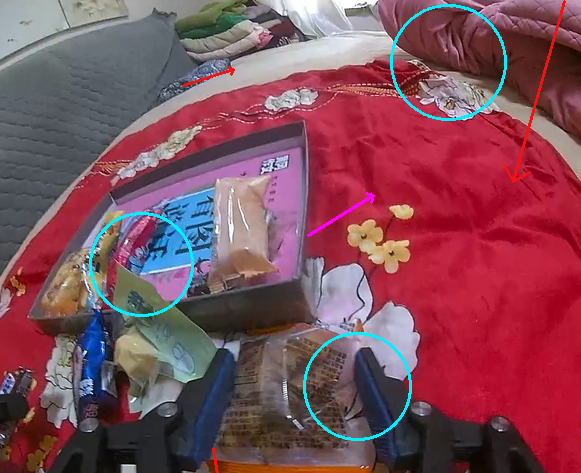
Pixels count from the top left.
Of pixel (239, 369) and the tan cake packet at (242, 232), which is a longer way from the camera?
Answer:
the tan cake packet at (242, 232)
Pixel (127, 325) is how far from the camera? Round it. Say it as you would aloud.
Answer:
six inches
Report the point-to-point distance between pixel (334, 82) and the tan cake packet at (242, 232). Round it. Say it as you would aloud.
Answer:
eighteen inches
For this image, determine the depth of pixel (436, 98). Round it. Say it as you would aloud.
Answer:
thirteen inches
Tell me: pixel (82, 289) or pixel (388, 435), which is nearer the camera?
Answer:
pixel (388, 435)
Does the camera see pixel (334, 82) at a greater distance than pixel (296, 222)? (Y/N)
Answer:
Y
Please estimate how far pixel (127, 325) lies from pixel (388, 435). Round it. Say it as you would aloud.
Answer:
six inches
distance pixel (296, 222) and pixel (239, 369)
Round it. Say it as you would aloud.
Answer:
five inches
